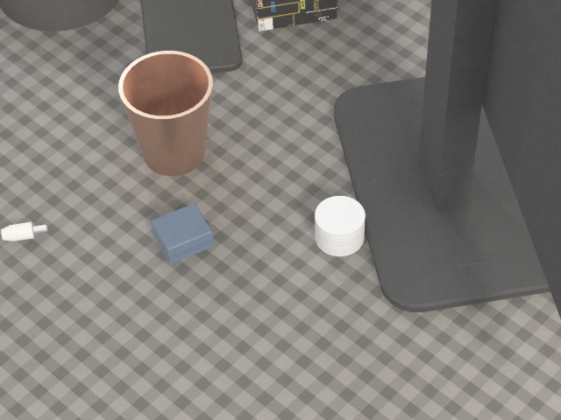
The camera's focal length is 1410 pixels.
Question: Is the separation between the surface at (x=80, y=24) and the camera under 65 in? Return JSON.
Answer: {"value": true}

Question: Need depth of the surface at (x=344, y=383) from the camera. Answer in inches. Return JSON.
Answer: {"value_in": 38.2}

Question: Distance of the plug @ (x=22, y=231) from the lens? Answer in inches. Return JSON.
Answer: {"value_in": 41.2}

